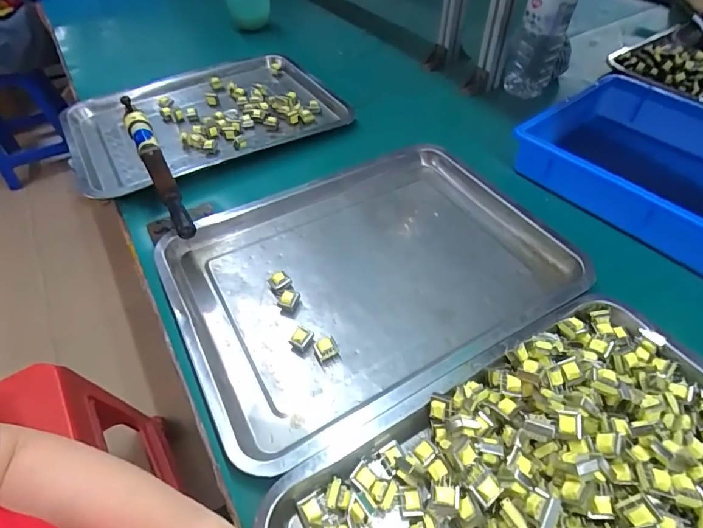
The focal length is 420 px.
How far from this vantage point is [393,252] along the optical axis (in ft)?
1.607

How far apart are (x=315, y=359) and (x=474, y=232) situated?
0.246 metres

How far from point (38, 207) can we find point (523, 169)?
6.159 feet

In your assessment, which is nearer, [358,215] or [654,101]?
[358,215]

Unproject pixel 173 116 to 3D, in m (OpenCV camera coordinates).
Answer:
(-0.279, -0.231, 0.656)

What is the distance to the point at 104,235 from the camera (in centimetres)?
168.8

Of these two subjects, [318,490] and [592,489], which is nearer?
[592,489]

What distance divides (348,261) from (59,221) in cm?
170.4

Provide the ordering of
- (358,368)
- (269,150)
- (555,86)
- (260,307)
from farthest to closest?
(555,86) > (269,150) > (260,307) > (358,368)

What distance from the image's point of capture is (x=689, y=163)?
57.7 cm

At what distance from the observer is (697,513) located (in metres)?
0.263

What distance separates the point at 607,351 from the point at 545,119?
0.329m

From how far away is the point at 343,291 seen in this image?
0.443 metres

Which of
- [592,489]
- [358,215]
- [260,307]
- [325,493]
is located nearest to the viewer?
[592,489]

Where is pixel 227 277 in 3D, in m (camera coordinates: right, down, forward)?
(-0.134, 0.014, 0.451)

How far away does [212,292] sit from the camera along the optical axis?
0.442 metres

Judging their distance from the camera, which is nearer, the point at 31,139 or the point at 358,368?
the point at 358,368

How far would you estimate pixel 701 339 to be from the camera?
21.42 inches

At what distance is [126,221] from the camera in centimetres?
50.5

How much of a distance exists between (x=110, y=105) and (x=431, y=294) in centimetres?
58.6

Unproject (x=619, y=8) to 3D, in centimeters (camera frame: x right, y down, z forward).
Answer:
(55.6, -53.0, 86.7)

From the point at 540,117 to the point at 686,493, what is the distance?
438 millimetres

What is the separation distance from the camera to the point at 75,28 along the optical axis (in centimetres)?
105.0
